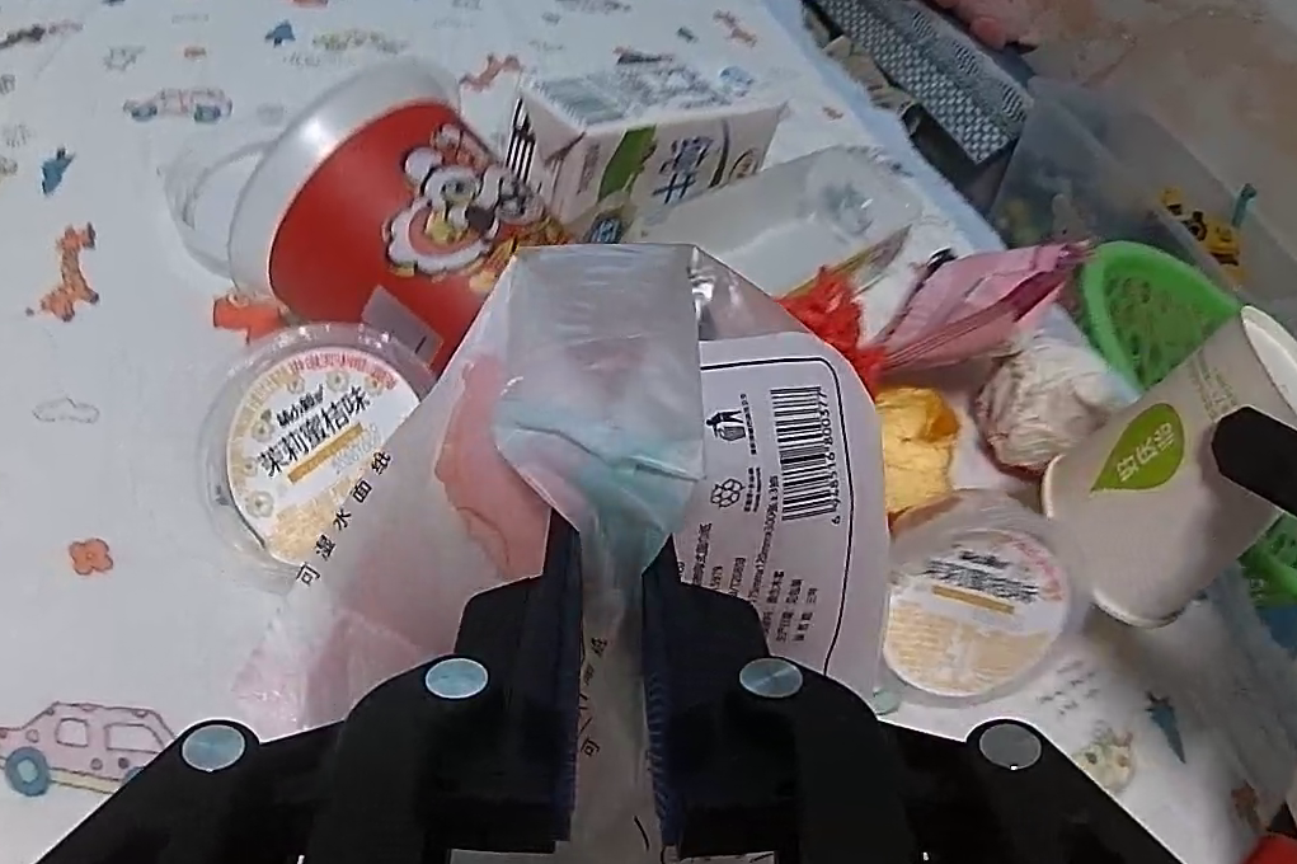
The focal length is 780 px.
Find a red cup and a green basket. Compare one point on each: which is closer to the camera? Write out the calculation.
Red cup: pixel (385, 217), depth ≈ 18.7 cm
Green basket: pixel (1147, 309), depth ≈ 45.3 cm
Depths: 18.7 < 45.3
Closer to the camera: red cup
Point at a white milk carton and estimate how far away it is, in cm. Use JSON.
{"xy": [633, 136], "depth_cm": 25.6}
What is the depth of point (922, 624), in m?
0.195
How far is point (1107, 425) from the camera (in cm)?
20.1
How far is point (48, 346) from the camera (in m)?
0.212
